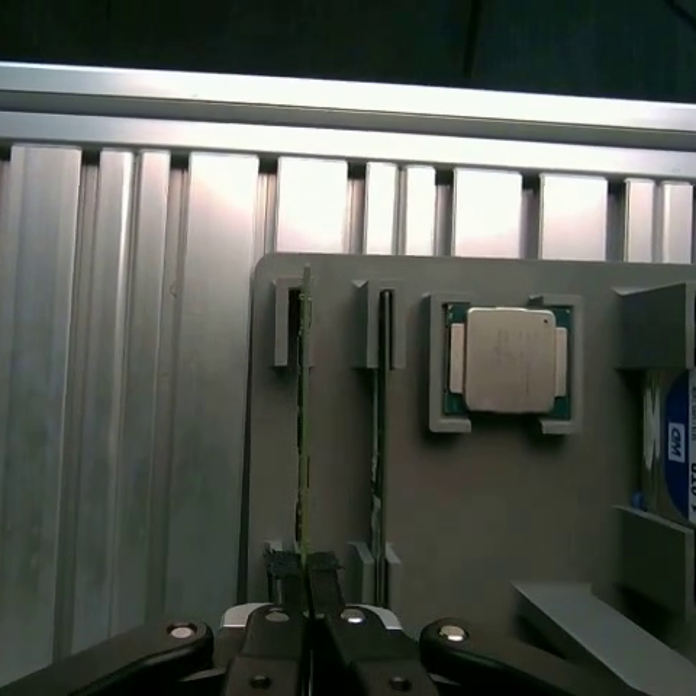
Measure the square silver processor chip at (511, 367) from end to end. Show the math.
Physical size ≈ 4.3 cm
Edges: (511, 308), (511, 412)
Apparent size = 412 - 308 = 104 px
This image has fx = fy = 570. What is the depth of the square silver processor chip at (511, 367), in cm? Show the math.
Distance from the camera = focal length * physical size / apparent size = 570 * 4.3 / 104 = 23.6 cm
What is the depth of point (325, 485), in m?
0.243
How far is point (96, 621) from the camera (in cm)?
24.6
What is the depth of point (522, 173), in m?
0.260
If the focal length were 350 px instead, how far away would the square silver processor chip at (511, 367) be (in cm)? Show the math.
Distance from the camera = focal length * physical size / apparent size = 350 * 4.3 / 104 = 14.5 cm
